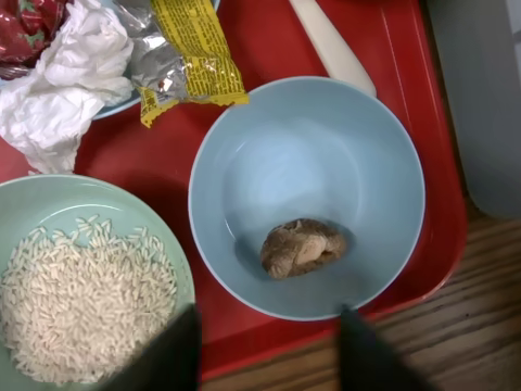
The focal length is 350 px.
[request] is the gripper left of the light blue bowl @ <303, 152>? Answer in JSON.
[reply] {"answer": true}
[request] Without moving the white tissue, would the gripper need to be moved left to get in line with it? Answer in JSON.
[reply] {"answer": true}
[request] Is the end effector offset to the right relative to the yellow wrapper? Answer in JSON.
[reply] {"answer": true}
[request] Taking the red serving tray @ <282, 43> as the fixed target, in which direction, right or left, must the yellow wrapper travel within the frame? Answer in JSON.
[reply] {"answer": "right"}
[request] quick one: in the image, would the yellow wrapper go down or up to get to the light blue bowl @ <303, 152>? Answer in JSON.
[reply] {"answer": "down"}
